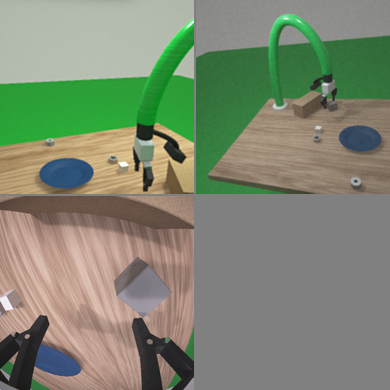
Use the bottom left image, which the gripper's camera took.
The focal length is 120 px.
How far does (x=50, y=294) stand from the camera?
0.547 ft

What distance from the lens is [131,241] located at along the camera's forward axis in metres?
0.126

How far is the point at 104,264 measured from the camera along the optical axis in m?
0.141

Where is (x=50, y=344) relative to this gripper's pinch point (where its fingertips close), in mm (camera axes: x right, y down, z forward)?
(-96, 85, 125)

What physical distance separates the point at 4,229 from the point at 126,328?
0.847 ft

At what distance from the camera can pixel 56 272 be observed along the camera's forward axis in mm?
150

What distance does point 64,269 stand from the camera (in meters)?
0.148

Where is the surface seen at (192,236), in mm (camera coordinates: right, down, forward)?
(130, -79, 109)

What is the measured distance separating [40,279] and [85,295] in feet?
0.235

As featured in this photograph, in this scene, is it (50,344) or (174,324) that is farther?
(50,344)

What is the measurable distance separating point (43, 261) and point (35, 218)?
0.200 ft

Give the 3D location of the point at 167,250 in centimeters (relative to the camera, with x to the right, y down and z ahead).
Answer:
(9.1, -5.6, 12.5)

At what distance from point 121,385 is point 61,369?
240 mm

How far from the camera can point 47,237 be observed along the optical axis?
0.421ft

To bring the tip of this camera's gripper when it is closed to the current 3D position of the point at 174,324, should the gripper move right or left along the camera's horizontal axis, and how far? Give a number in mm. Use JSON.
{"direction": "right", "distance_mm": 153}

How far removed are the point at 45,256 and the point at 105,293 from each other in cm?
9.6

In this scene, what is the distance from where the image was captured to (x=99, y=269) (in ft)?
0.477

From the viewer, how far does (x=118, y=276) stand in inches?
5.66

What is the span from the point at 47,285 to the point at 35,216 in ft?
0.325

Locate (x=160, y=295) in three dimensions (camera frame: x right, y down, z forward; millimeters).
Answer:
(66, 3, 108)

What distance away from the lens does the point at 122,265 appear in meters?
0.140
